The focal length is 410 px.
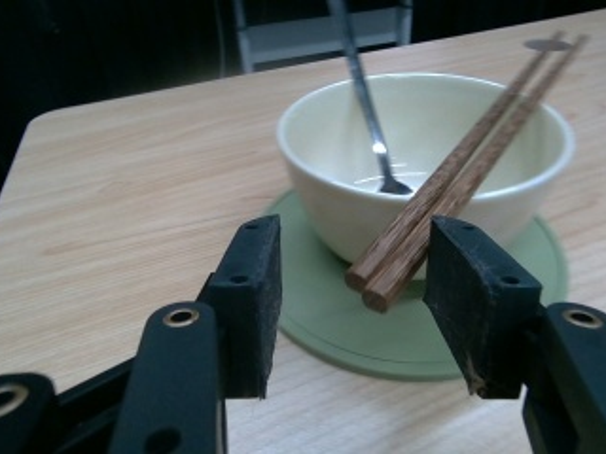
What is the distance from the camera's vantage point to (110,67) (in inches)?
60.05

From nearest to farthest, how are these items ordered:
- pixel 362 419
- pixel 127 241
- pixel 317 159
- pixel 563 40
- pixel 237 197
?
pixel 362 419
pixel 317 159
pixel 127 241
pixel 237 197
pixel 563 40

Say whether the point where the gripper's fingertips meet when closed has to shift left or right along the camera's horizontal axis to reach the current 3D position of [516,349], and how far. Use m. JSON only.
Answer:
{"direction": "right", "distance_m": 0.024}

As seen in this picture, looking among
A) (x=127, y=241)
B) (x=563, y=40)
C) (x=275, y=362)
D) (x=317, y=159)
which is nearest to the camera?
(x=275, y=362)

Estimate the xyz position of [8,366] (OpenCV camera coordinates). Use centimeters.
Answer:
(-12.5, 5.9, 17.6)

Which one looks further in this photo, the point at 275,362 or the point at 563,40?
the point at 563,40

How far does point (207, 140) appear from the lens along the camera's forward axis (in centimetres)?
32.9

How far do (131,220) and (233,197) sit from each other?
63mm

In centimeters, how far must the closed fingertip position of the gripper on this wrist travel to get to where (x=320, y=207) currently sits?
4.9

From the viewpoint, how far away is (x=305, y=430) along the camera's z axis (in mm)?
147

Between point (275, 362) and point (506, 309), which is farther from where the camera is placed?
point (275, 362)

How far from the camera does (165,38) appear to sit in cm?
155.9

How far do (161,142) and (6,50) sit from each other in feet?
3.044

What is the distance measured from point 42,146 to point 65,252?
15.5 cm

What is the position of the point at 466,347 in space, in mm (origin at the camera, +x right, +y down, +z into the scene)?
(32, 24, 79)

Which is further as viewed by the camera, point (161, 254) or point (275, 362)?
point (161, 254)

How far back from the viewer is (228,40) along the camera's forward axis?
1625 millimetres

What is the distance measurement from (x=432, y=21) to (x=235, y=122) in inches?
76.35

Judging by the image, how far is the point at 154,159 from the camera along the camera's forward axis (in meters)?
0.310

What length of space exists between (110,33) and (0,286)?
5.087 ft

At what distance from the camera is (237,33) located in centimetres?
153.6

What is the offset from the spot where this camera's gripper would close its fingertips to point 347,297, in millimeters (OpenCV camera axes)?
(7, 26, 74)

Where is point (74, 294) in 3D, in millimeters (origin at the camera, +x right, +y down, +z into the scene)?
(-113, 33, 206)

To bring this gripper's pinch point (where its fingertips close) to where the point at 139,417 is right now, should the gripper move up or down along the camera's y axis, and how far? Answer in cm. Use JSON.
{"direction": "down", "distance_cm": 1.6}

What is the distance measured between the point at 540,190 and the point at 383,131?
107 mm

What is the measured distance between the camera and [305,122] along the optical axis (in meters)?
0.203

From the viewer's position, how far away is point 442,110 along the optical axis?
0.716 feet
